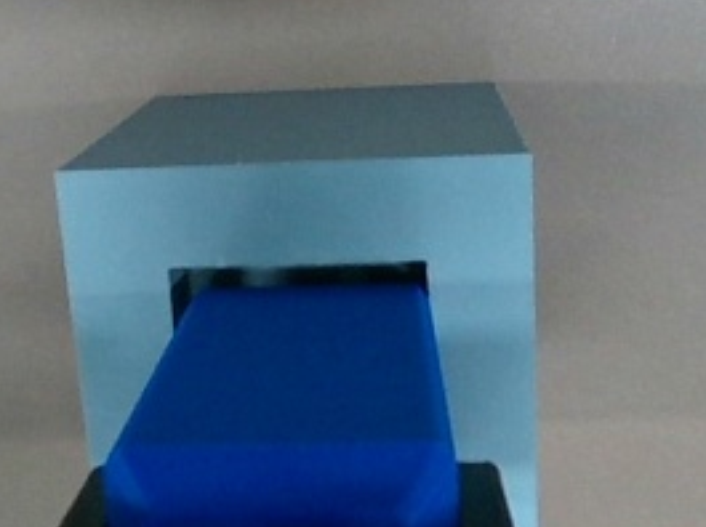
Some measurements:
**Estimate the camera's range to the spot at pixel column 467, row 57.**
Around 263 millimeters.

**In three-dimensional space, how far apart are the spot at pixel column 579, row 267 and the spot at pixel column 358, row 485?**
Estimated: 159 millimeters.

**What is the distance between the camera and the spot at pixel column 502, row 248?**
Looks like 198 millimeters.

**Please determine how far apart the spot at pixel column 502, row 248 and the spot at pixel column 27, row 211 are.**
Close to 144 millimeters.

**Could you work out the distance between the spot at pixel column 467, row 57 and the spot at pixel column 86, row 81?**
It comes to 100 millimeters.

